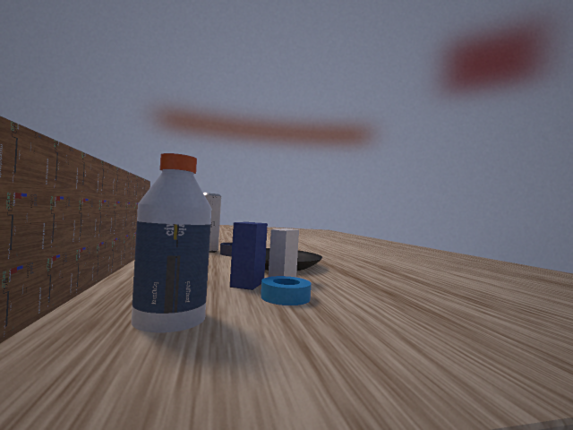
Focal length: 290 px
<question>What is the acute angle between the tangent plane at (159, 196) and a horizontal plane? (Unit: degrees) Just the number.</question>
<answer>59</answer>
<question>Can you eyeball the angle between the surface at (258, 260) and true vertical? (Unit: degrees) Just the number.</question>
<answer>0</answer>
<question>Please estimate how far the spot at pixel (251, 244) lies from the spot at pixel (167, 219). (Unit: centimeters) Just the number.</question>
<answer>15.0</answer>
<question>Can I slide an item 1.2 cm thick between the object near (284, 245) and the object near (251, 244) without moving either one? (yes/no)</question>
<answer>no</answer>
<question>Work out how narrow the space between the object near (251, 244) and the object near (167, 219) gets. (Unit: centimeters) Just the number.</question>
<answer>8.8</answer>
